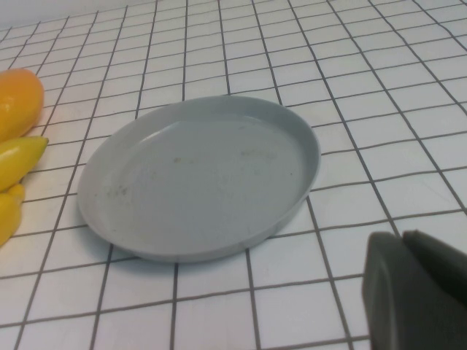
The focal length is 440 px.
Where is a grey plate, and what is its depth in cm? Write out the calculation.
Location: (198, 179)
Edges: (80, 210), (319, 150)
Span in the image = √((319 − 80)² + (210 − 150)²) = 246 px
Physical span ≈ 18.6 cm
Depth = focal length × physical span / span in the image = 440 × 18.6 / 246 = 33.3 cm
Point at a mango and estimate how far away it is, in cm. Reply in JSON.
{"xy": [16, 102], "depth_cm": 42.2}
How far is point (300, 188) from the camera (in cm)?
32.8
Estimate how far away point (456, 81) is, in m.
0.411
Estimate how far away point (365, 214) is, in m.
0.306
